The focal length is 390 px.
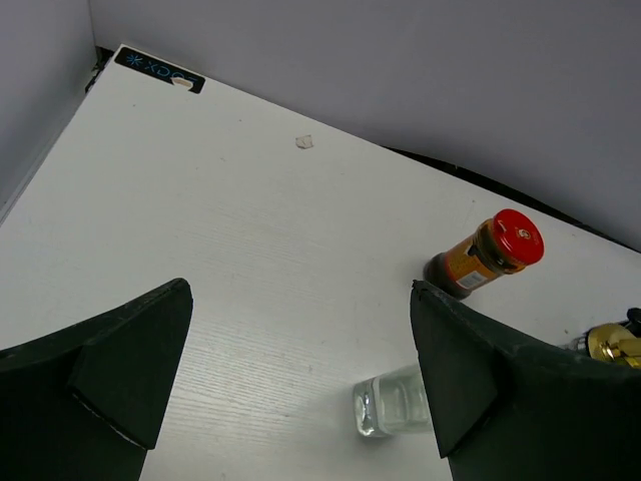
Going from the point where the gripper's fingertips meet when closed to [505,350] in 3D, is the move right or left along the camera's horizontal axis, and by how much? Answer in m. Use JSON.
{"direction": "right", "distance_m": 0.045}

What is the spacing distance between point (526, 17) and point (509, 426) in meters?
0.527

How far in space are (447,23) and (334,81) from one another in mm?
158

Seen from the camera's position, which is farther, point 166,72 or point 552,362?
point 166,72

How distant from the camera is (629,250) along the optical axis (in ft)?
2.404

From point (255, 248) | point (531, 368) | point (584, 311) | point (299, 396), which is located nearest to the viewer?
point (531, 368)

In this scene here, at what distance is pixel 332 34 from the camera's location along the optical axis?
489mm

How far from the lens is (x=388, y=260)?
510 millimetres

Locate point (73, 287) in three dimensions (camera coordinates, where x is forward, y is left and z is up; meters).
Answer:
(0.361, 0.222, -0.040)

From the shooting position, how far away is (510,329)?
0.313 ft

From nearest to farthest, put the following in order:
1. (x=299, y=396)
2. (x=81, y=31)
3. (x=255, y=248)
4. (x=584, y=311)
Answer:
(x=299, y=396), (x=255, y=248), (x=81, y=31), (x=584, y=311)

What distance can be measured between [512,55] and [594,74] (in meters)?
0.113

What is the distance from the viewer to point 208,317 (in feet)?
1.294

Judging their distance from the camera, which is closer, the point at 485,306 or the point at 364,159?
the point at 485,306

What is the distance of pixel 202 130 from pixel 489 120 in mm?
415

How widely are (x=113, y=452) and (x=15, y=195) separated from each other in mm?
399

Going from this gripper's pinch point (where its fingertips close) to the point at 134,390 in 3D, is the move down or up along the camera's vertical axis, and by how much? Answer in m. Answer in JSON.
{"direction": "down", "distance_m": 0.022}

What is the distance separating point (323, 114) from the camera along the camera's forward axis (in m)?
0.592

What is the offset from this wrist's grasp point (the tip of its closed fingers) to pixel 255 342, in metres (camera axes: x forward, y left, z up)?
(0.251, 0.053, -0.083)

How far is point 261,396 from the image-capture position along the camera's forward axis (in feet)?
1.242

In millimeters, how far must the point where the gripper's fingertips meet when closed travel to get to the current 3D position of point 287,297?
290

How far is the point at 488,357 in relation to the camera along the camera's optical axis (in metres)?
0.081

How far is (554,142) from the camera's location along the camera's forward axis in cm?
60.6

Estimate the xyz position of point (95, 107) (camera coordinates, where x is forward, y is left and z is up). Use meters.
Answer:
(0.456, 0.255, 0.160)

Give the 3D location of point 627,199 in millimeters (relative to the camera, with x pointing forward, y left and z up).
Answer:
(677, -548, 77)

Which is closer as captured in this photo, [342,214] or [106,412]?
[106,412]

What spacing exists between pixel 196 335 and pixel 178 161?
20.8 centimetres
